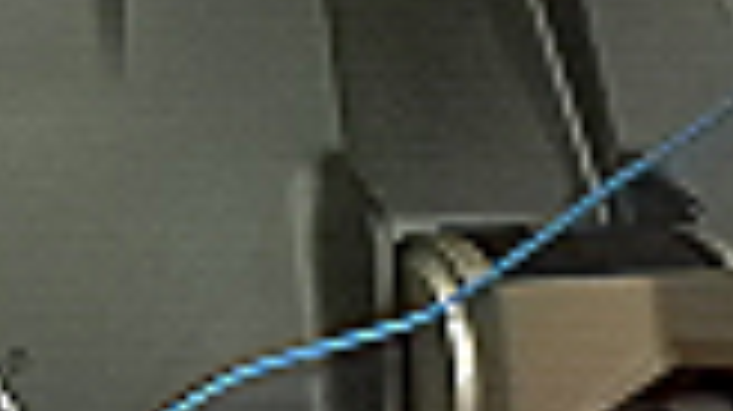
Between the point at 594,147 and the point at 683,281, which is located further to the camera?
the point at 594,147

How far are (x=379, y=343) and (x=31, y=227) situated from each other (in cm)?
17.9

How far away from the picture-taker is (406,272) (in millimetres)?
390

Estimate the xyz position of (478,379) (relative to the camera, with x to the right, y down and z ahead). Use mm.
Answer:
(46, 73, 356)

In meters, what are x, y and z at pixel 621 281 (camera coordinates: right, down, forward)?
(0.091, 0.027, 0.308)

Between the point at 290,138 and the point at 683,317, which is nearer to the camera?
the point at 683,317

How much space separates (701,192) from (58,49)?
41.8 cm

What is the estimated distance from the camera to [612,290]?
0.311 m

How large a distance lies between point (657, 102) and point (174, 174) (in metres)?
0.331

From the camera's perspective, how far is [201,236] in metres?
0.413

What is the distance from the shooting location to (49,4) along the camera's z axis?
41.2cm

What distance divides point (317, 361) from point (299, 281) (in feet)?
0.142

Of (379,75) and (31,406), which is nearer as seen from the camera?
(31,406)

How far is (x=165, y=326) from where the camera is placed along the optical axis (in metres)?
0.396

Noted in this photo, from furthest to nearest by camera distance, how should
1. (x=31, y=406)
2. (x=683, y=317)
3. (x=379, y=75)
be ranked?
(x=379, y=75)
(x=31, y=406)
(x=683, y=317)

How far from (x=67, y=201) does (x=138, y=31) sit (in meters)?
0.102

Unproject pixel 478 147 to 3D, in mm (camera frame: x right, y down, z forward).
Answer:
(71, -38, 533)

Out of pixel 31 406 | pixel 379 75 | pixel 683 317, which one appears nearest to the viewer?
pixel 683 317

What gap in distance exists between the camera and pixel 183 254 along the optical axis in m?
0.407

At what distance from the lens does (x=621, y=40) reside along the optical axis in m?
0.561

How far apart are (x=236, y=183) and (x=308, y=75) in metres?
0.078

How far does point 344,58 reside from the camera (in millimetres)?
503

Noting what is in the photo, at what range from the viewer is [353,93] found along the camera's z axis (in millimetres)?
501
